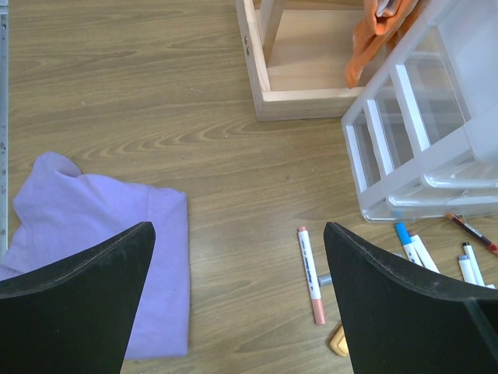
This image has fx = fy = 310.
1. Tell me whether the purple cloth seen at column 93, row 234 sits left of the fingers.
Yes
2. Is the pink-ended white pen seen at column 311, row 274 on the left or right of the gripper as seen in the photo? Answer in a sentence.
Pretty sure it's right.
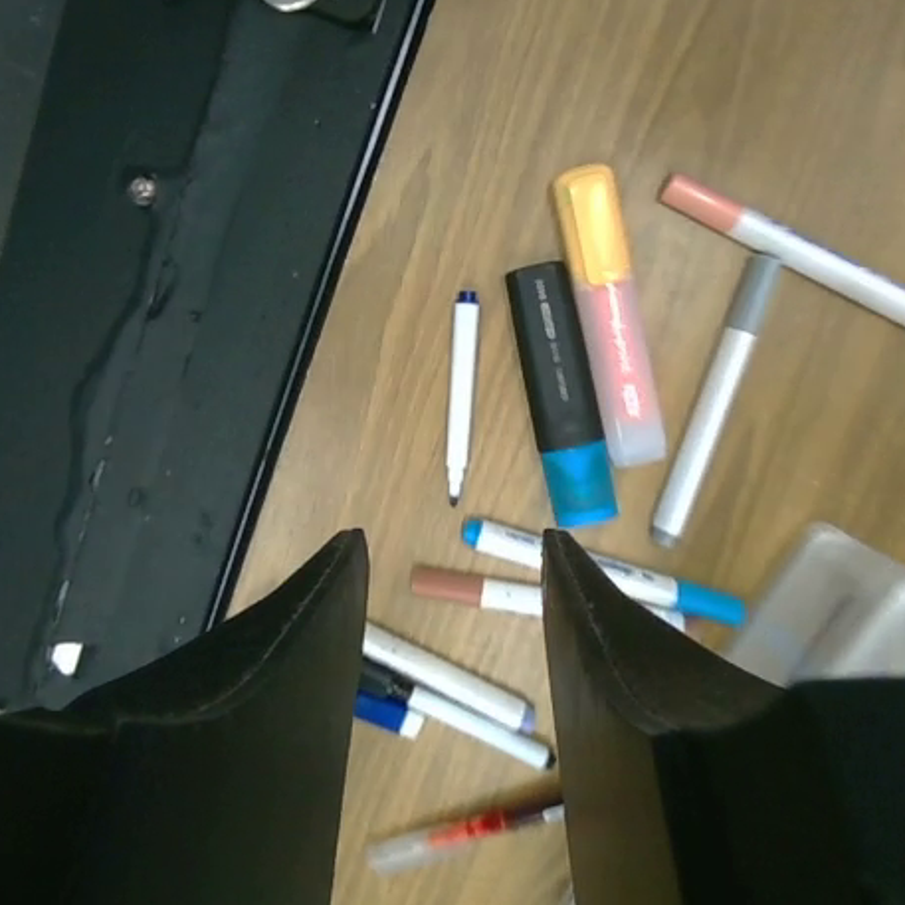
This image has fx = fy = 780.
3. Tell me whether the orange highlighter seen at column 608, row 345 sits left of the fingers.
No
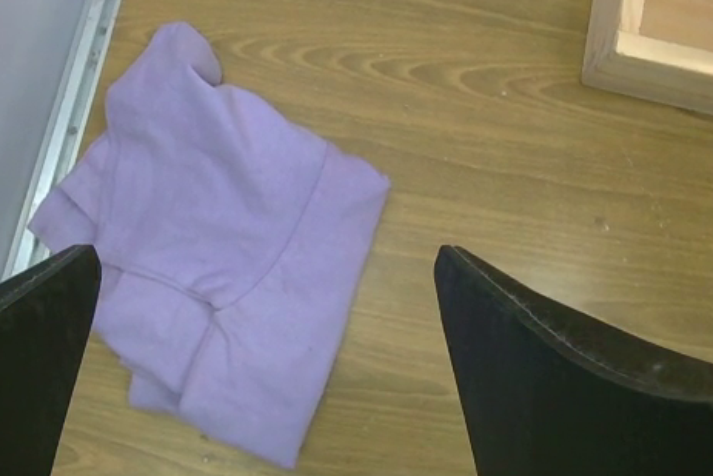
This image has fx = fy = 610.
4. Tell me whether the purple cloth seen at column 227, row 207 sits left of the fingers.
Yes
